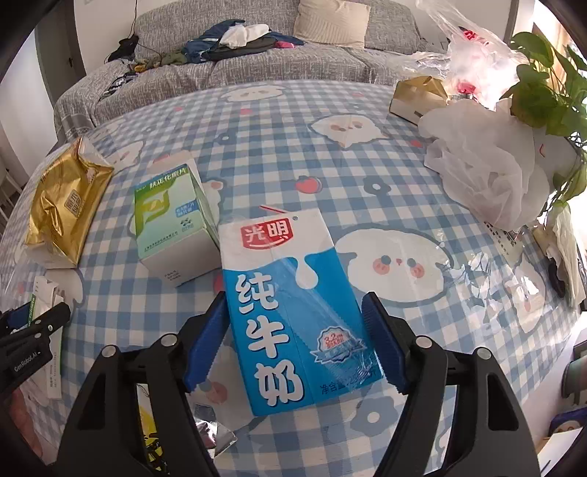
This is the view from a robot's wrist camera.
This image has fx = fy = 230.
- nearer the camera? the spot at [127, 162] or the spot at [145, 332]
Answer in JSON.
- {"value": "spot at [145, 332]"}
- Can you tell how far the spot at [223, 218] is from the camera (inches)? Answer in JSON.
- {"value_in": 7.3}
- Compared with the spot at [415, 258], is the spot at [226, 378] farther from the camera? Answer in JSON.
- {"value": false}
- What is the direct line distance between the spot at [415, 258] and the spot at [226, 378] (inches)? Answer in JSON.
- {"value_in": 6.6}
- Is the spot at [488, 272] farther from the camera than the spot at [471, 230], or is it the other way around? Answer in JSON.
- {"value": "spot at [471, 230]"}
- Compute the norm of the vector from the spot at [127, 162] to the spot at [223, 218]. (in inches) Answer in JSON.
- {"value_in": 7.9}
